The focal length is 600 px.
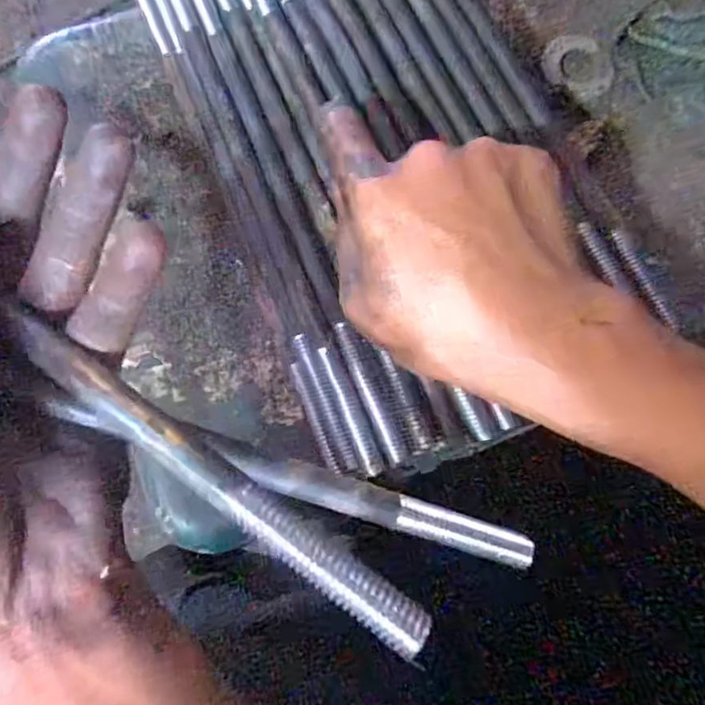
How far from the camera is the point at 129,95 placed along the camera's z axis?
331mm

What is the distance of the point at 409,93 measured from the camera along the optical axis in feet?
0.982

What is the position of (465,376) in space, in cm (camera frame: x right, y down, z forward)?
(4.1, 0.8, 22.7)

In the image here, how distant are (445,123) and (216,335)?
157 millimetres

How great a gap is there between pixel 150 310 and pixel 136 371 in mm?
33

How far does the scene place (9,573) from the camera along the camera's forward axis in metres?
0.148

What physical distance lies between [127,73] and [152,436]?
26.7 cm

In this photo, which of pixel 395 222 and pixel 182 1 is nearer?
pixel 395 222

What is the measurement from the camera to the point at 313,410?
0.940 ft

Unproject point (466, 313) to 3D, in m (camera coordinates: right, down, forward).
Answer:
(0.041, -0.015, 0.222)

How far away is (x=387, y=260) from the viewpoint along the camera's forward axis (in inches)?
8.77

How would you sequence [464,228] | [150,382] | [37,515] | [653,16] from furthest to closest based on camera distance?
[653,16], [150,382], [464,228], [37,515]

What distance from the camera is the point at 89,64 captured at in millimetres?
333

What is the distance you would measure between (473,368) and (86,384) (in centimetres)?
13.3

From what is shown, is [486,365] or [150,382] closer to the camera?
[486,365]

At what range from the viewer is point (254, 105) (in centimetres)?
30.2

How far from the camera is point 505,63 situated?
30.6 cm

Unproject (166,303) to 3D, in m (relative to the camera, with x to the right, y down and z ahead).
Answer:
(-0.098, -0.026, 0.309)

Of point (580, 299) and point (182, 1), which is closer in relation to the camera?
point (580, 299)

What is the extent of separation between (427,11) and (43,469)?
289mm

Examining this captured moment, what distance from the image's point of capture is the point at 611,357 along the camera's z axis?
218 millimetres

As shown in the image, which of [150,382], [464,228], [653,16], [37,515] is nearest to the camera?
[37,515]
